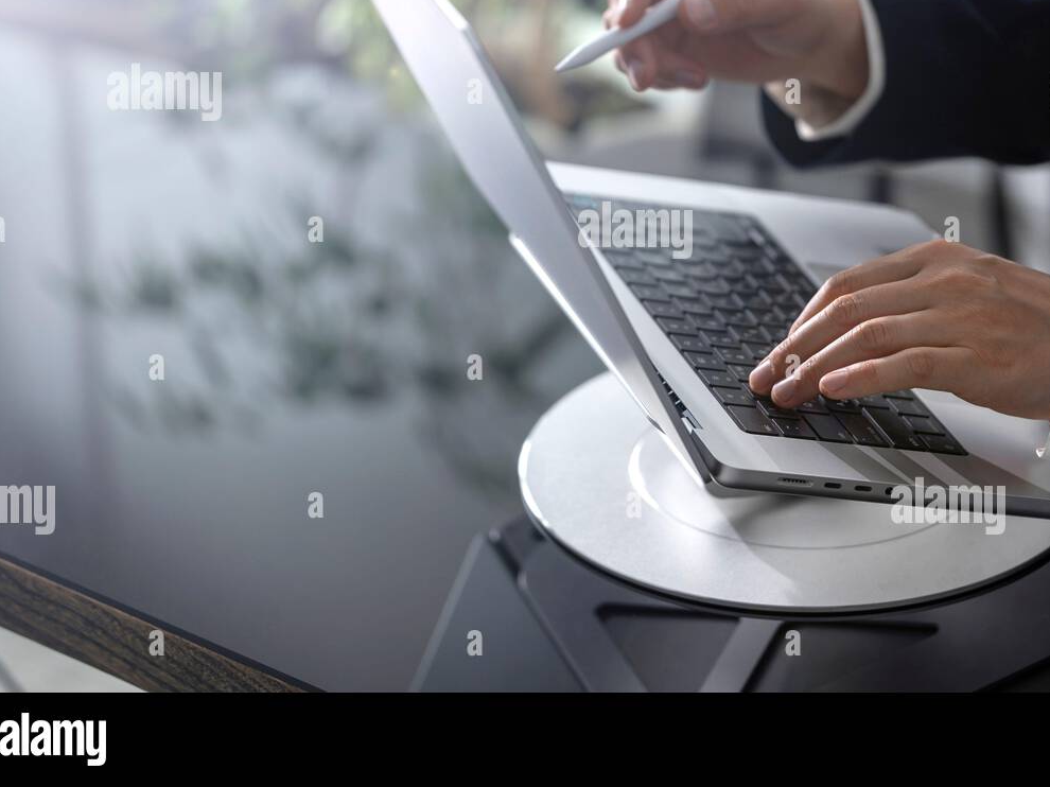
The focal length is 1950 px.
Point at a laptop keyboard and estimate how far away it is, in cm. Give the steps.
Position in the image: (749, 328)
Endpoints: (572, 195), (961, 455)
Span in the image = sqrt((961 - 572)**2 + (455 - 195)**2) = 468 px
Actual span ~ 22.5 cm
Distance = focal length * actual span / span in the image = 1950 * 22.5 / 468 = 93.8 cm
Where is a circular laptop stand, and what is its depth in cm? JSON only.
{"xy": [744, 532], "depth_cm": 82.8}
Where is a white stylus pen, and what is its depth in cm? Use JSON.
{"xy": [672, 1], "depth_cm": 104.6}
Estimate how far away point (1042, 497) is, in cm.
80.1
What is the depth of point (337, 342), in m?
1.054
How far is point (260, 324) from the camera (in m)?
1.074
